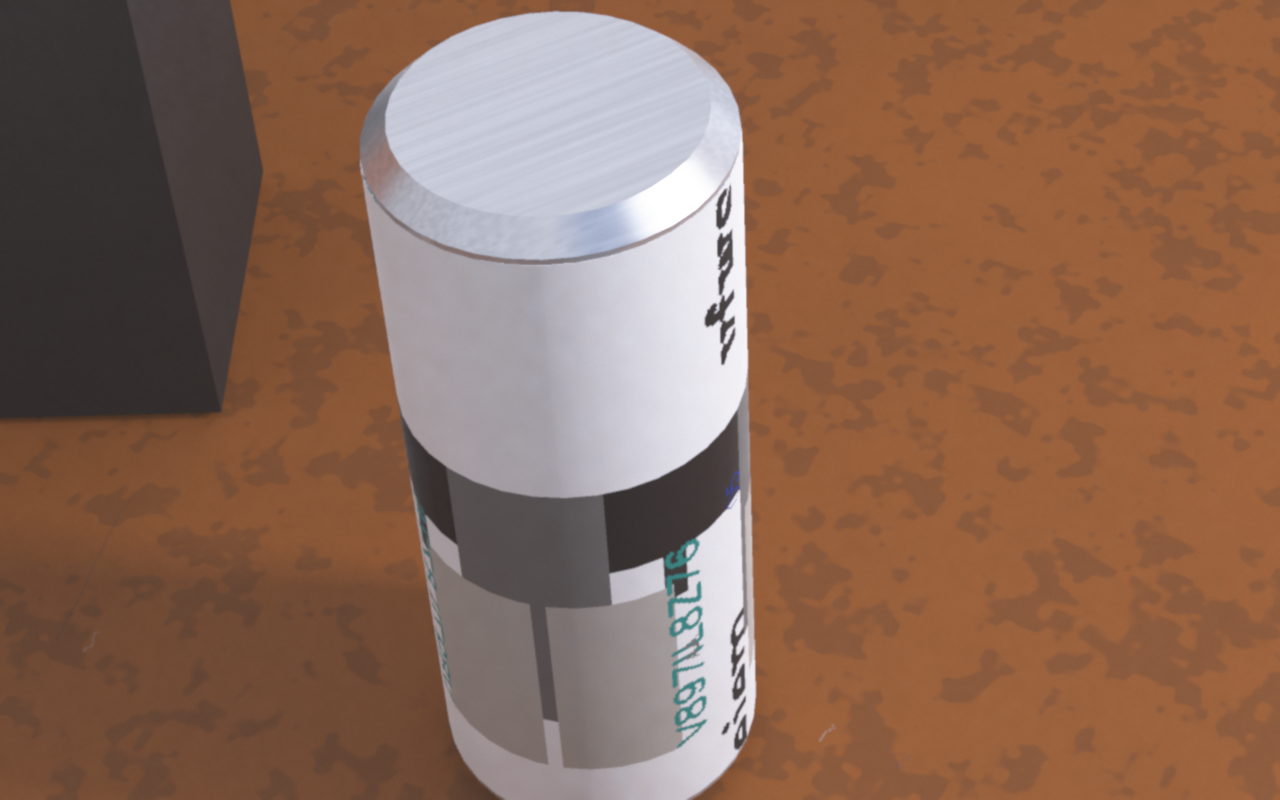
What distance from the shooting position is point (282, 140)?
56.5cm

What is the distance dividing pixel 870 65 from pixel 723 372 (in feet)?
0.72

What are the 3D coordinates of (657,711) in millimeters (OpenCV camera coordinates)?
(3, 50, 408)

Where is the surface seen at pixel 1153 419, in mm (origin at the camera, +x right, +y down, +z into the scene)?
(98, 4, 492)

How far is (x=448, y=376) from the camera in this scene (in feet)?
1.18

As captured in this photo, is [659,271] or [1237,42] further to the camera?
[1237,42]

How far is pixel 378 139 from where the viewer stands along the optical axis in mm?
352

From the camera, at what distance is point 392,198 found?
346mm

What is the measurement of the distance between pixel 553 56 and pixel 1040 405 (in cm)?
16.9

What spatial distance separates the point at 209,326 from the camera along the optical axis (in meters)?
0.49

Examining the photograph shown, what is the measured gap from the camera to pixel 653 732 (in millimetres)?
411

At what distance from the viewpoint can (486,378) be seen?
1.165ft

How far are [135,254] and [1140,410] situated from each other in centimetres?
19.3

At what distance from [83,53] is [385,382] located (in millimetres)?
99

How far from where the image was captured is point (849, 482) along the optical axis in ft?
1.59

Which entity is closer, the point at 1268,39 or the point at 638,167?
the point at 638,167

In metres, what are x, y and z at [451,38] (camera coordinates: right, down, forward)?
(-0.027, -0.052, 0.366)

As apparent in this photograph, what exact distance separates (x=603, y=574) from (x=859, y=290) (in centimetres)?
15.6

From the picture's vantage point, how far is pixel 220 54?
1.678 feet

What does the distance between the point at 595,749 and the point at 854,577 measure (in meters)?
0.08
